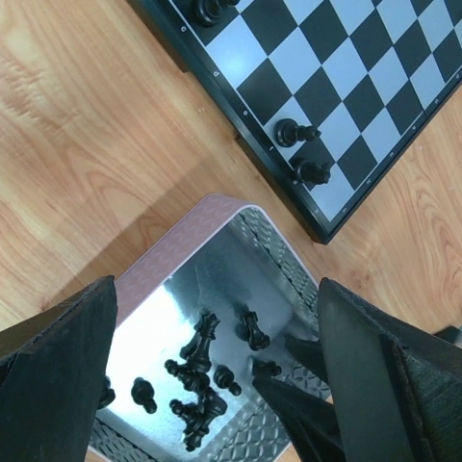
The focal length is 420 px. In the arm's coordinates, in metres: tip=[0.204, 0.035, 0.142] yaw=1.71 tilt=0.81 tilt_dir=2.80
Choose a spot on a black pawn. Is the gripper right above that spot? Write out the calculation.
Black pawn: pixel (293, 134)
Where the gripper would land: (124, 224)
Offset right in the picture ≈ 0.107 m
Offset up in the picture ≈ 0.060 m
Picture right, in the arm's axes = (cos(yaw), sin(yaw)) = (cos(1.71), sin(1.71)) = (-0.139, 0.990)
Picture up, in the arm's axes = (-sin(yaw), cos(yaw)) = (-0.990, -0.139)
Move = offset right × picture right + offset up × picture up = 0.107 × (-0.139, 0.990) + 0.060 × (-0.990, -0.139) = (-0.074, 0.098) m
Target = tip + move = (0.204, 0.035) + (-0.074, 0.098) = (0.130, 0.133) m
Distance to move = √((-0.074)² + 0.098²) = 0.123 m
Lined up (within 0.02 m)? 0.123 ≥ 0.02, so no
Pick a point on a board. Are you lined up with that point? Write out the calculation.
Board: pixel (349, 66)
Where the gripper would land: (124, 224)
Offset right in the picture ≈ 0.163 m
Offset up in the picture ≈ 0.109 m
Picture right, in the arm's axes = (cos(yaw), sin(yaw)) = (cos(1.71), sin(1.71)) = (-0.139, 0.990)
Picture up, in the arm's axes = (-sin(yaw), cos(yaw)) = (-0.990, -0.139)
Move = offset right × picture right + offset up × picture up = 0.163 × (-0.139, 0.990) + 0.109 × (-0.990, -0.139) = (-0.131, 0.146) m
Target = tip + move = (0.204, 0.035) + (-0.131, 0.146) = (0.073, 0.181) m
Distance to move = √((-0.131)² + 0.146²) = 0.196 m
Lined up (within 0.02 m)? 0.196 ≥ 0.02, so no
